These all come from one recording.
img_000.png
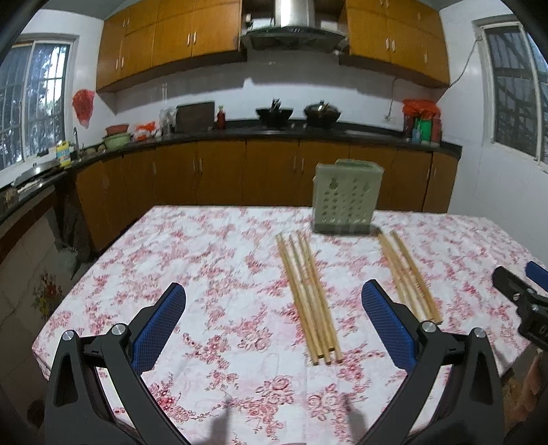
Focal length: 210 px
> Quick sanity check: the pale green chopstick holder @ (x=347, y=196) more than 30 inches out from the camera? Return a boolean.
false
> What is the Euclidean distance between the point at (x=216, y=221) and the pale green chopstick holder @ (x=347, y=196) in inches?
Approximately 11.5 inches.
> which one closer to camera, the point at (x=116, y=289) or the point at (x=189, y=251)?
The point at (x=116, y=289) is the nearer one.
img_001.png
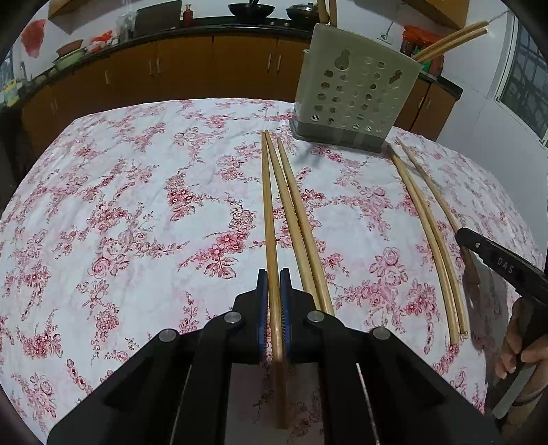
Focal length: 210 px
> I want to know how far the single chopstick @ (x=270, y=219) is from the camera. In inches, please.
That's 6.4 inches.
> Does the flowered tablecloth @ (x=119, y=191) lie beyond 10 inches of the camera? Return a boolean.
false
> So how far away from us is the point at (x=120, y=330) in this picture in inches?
That's 3.7 inches.
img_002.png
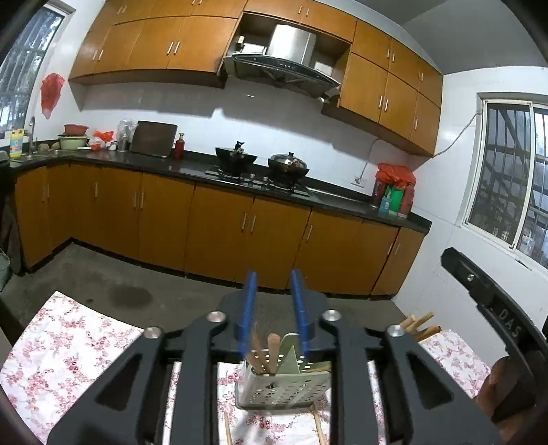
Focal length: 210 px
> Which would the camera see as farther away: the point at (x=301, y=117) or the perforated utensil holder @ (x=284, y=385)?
Probably the point at (x=301, y=117).
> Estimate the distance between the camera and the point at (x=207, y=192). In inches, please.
Its depth is about 49.7 inches.
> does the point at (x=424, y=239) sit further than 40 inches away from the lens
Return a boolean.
true
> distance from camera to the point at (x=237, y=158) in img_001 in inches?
The depth is 8.0 inches.
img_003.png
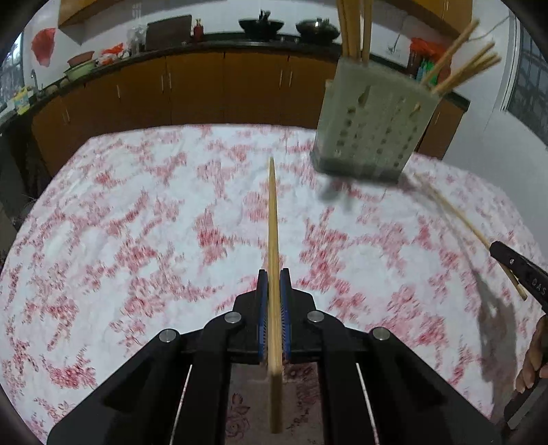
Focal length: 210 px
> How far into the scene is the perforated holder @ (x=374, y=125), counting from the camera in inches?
8.0 inches from the camera.
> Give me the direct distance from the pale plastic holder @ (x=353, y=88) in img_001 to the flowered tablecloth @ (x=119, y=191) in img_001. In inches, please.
Roughly 10.3 inches.
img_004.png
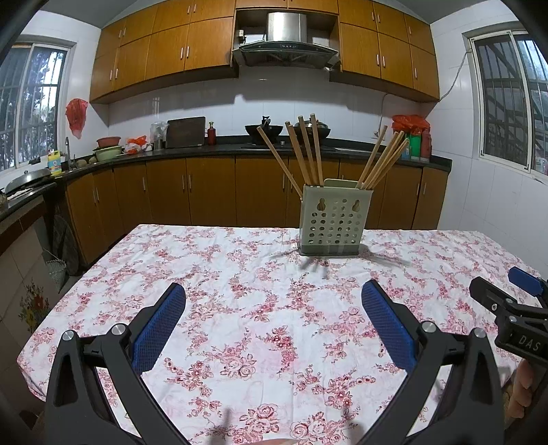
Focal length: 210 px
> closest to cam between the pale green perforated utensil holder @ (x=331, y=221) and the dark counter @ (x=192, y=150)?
The pale green perforated utensil holder is nearer the lens.
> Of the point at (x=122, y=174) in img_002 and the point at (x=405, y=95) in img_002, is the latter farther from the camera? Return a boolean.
true
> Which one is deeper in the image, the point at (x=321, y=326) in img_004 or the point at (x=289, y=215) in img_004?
The point at (x=289, y=215) in img_004 is further.
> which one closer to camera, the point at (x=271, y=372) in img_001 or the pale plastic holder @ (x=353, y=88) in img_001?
Closer: the point at (x=271, y=372) in img_001
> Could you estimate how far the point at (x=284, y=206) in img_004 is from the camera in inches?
63.1 inches from the camera.
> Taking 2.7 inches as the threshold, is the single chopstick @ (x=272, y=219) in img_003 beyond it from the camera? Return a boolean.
true
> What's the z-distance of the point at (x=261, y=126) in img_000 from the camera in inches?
The point at (x=261, y=126) in img_000 sits about 67.9 inches away.
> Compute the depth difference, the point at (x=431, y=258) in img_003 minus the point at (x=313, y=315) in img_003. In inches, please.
Roughly 4.2 inches farther from the camera.
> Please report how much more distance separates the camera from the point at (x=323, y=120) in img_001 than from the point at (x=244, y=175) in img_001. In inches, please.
Close to 1.5 inches.
